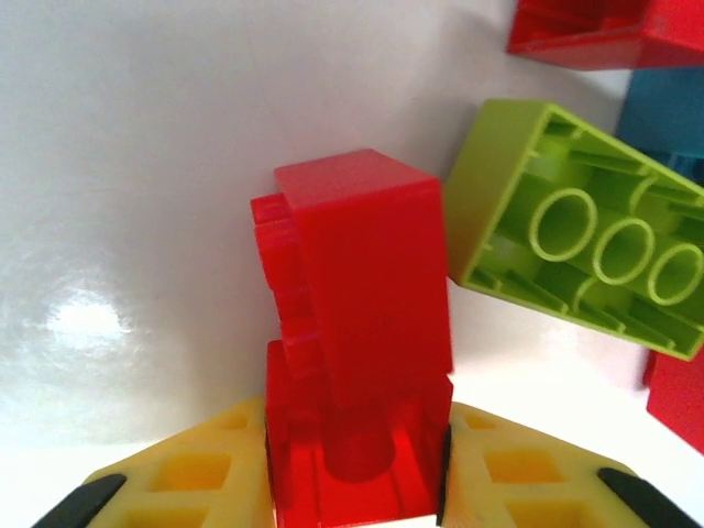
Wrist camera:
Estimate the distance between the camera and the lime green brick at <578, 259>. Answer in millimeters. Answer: Estimated at 81 mm.
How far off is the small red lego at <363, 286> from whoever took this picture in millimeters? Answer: It's roughly 57 mm from the lens.
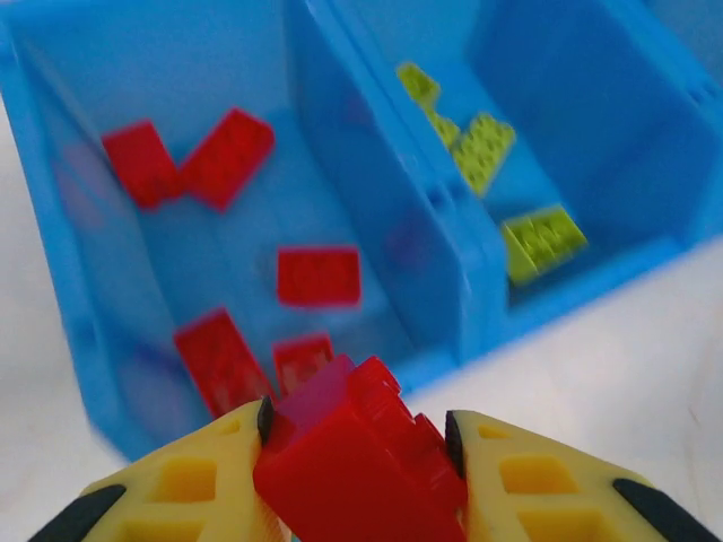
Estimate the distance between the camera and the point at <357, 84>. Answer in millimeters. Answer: Estimated at 201 mm.
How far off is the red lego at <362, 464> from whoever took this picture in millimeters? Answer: It's roughly 69 mm from the lens.
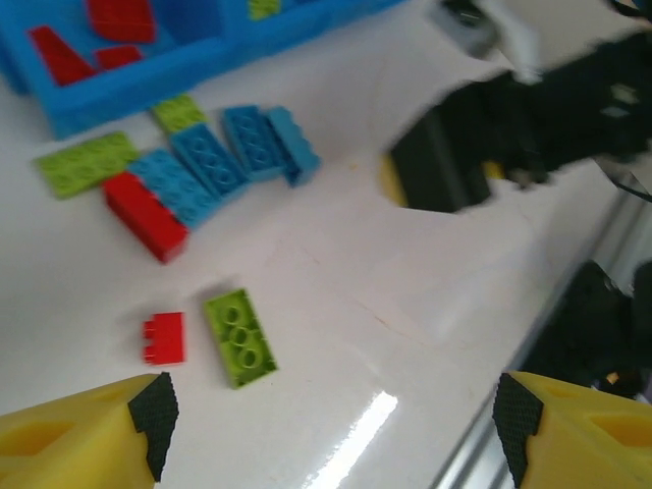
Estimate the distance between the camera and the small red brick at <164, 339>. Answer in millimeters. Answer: Estimated at 248 mm.
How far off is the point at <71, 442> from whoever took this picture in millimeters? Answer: It's roughly 62 mm from the lens.
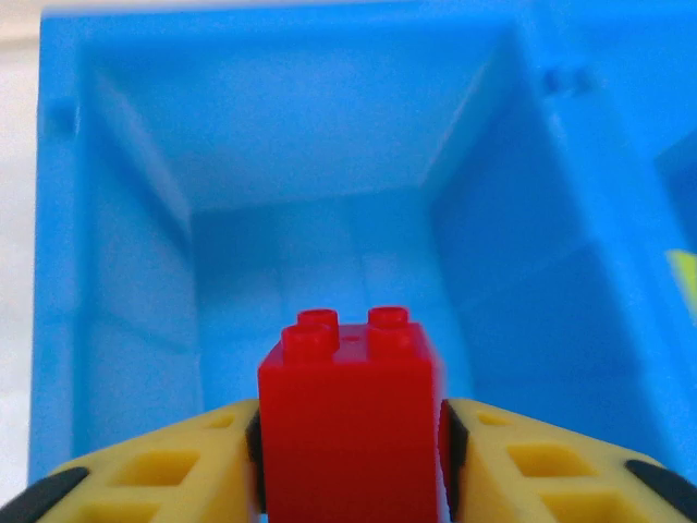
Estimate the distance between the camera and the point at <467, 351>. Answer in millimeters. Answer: Estimated at 206 mm.
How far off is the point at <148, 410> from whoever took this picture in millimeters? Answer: It's roughly 124 mm from the lens.
